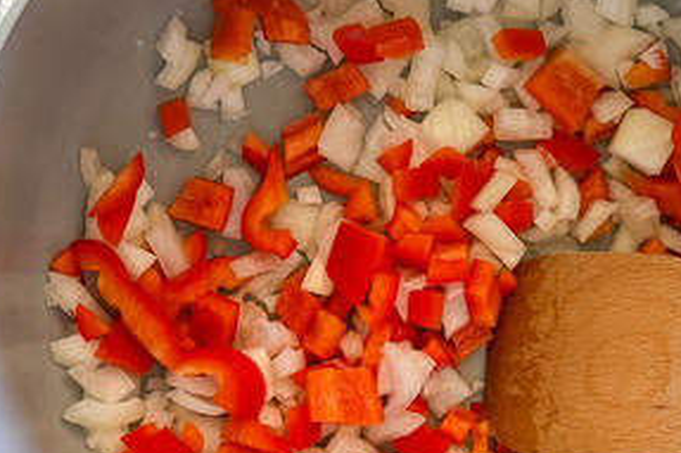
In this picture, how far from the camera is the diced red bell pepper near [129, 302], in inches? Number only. 19.2
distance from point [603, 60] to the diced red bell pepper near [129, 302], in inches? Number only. 5.9
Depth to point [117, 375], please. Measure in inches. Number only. 19.4
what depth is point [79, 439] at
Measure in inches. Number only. 19.2
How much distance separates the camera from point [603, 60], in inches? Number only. 20.0
